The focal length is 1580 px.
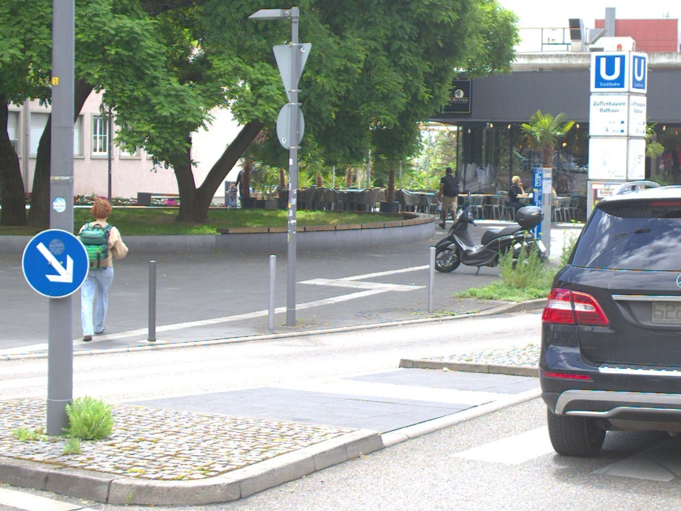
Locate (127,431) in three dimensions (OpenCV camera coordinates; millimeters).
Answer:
(-1363, 1120, 10118)

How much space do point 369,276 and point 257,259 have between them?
11.2ft

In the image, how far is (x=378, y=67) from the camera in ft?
98.1

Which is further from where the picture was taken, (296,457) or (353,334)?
(353,334)

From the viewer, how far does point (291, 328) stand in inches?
795

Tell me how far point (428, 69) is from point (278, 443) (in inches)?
851

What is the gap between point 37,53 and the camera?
25420mm

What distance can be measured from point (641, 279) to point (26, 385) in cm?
691

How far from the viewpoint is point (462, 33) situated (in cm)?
3214

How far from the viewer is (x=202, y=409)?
12.4 metres

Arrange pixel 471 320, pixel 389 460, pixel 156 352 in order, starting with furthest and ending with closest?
pixel 471 320, pixel 156 352, pixel 389 460

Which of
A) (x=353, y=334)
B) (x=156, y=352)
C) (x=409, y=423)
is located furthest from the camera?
(x=353, y=334)

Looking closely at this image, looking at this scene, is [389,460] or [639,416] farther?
[389,460]

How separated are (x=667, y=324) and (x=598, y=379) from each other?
0.50m

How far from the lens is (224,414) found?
39.4 feet

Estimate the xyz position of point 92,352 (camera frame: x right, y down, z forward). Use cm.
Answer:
(-265, 103, 1688)

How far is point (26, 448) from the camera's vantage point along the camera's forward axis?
953cm

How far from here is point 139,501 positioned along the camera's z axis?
803cm

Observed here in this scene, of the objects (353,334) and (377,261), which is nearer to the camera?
(353,334)

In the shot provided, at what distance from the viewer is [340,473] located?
932 cm

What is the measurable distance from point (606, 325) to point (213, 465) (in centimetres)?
238

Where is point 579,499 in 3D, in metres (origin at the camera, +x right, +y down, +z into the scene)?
(1.33, 1.34, 8.74)

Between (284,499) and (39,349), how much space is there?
29.7 feet
